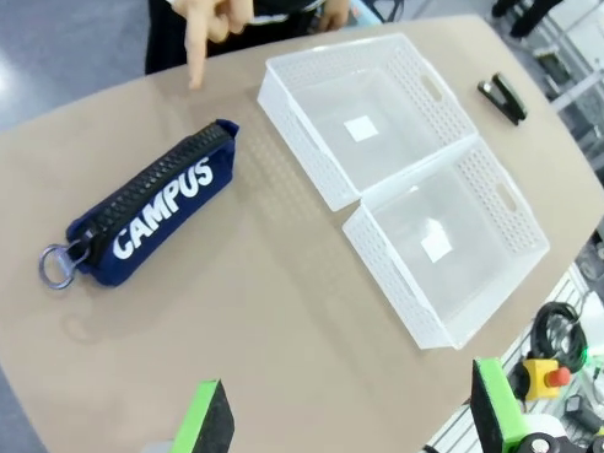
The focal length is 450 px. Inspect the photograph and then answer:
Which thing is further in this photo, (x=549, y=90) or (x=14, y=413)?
(x=549, y=90)

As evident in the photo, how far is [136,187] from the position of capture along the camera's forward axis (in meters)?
0.382

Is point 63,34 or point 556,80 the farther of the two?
point 556,80

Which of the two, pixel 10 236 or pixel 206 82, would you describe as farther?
pixel 206 82

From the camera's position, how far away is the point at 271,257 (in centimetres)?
52.0

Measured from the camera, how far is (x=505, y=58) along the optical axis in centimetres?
97.0

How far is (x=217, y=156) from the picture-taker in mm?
500

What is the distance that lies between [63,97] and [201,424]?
5.549 ft

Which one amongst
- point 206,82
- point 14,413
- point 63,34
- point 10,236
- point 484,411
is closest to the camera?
point 484,411

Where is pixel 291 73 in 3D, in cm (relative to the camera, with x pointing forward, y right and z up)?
(59.1, -1.5, 21.2)

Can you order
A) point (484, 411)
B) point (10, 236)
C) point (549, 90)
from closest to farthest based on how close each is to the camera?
point (484, 411) → point (10, 236) → point (549, 90)

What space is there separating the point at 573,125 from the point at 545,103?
1.752 metres

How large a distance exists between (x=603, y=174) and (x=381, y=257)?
108.29 inches

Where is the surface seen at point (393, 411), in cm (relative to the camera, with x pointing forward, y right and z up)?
(50.0, 11.1, -22.4)

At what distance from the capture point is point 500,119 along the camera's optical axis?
839mm

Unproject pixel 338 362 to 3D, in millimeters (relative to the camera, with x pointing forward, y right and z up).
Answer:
(499, 42, -158)

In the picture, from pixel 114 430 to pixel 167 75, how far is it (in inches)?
17.50

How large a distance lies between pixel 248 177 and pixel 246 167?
0.014 metres

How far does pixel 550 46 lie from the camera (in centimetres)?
330.0

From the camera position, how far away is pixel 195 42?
17.31 inches

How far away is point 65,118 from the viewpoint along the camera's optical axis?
0.483 meters

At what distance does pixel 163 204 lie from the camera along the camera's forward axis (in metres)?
0.462

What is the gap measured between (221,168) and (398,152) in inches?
11.45
